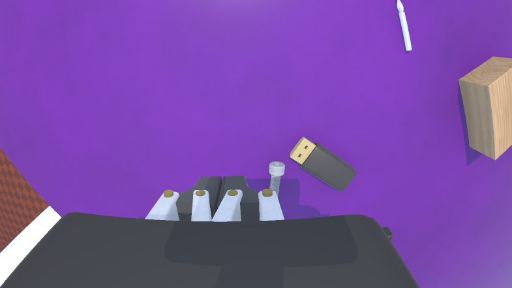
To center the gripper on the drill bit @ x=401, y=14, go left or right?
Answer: That's right.
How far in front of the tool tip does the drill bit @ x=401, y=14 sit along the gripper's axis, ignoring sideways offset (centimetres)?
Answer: About 2.5 cm, forward only.
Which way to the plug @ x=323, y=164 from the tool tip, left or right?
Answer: Right, judging by the image.
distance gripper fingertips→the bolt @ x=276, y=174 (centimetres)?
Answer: Around 3.3 cm to the bolt @ x=276, y=174.
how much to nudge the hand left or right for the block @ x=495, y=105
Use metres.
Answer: It's 0.175 m to the right.
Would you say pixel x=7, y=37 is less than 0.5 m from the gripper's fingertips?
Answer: yes
